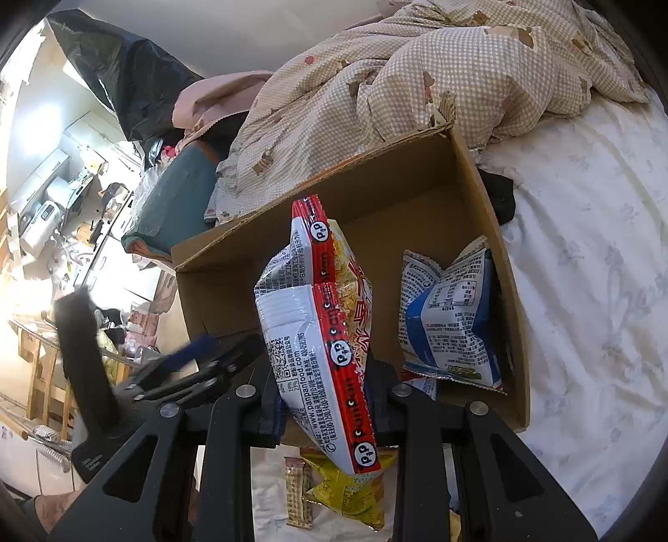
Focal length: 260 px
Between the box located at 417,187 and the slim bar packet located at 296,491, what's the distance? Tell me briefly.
About 33.4 cm, straight-line.
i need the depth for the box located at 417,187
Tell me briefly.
19.3 cm or so.
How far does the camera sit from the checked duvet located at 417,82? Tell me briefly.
It's 25.3 cm away.
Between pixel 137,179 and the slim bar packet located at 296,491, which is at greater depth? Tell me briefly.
It would be pixel 137,179.
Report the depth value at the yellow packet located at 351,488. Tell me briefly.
It's roughly 15.2 cm from the lens.
